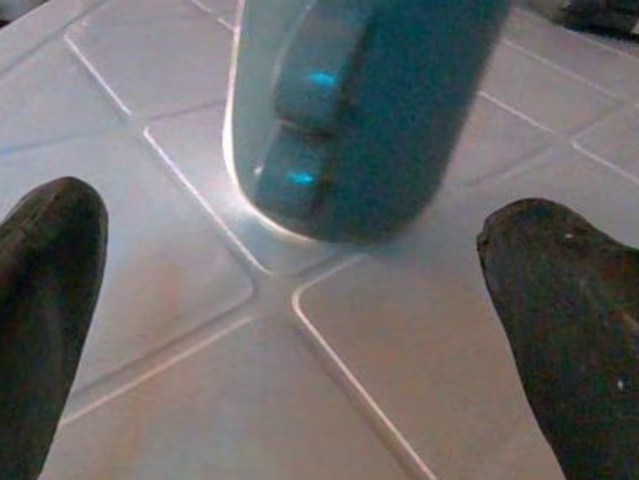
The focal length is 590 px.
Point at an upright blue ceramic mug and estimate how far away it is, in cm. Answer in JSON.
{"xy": [366, 80], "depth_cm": 15.4}
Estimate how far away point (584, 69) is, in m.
0.40
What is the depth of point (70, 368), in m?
0.08
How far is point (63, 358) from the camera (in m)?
0.08
